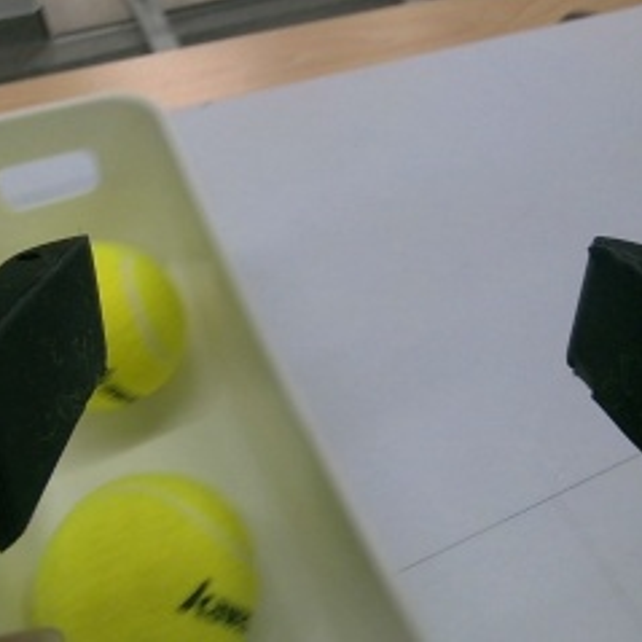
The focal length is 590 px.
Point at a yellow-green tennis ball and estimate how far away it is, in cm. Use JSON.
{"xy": [143, 578], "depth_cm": 17.1}
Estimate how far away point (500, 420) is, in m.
0.258
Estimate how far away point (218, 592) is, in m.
0.175
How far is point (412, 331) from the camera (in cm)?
28.3
